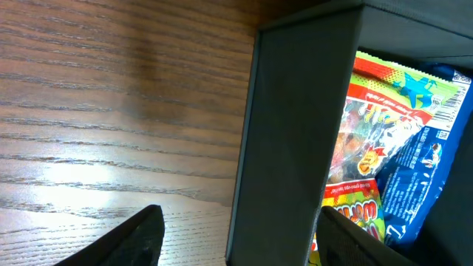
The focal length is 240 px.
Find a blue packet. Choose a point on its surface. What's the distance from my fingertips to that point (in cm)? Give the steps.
Where the fingertips would meet: at (237, 218), depth ≈ 9.5 cm
Blue packet: at (411, 178), depth ≈ 19.8 cm
Forward = object depth - fingertip depth = 19.8 - 9.5 = 10.3 cm
Right of the fingertips ≈ 14.4 cm
Down from the fingertips ≈ 0.4 cm
Total distance = √(forward² + right² + down²) = √(10.3² + 14.4² + 0.4²) = 17.7 cm
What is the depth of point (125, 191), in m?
0.151
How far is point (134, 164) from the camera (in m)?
0.148
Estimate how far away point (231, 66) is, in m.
0.152
